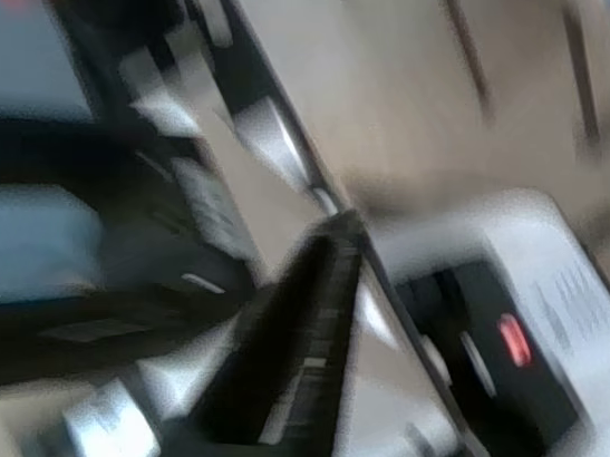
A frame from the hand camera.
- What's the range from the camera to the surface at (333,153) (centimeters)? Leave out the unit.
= 135.2
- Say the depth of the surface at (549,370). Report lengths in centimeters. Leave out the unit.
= 79.1
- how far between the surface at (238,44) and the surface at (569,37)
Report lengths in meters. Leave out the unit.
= 0.729
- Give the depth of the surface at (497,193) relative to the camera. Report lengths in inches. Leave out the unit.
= 45.8
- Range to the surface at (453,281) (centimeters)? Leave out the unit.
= 88.4
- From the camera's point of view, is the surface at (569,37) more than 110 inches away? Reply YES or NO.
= NO
